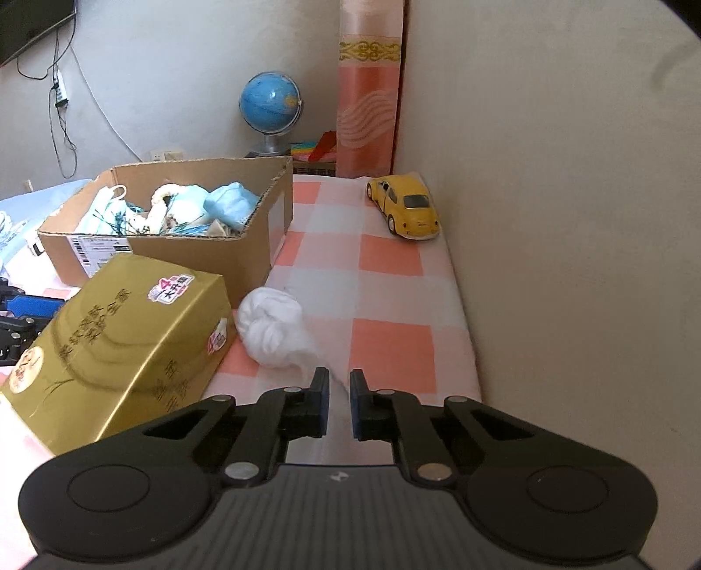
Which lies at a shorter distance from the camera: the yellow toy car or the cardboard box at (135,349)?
cardboard box
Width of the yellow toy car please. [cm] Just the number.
4.9
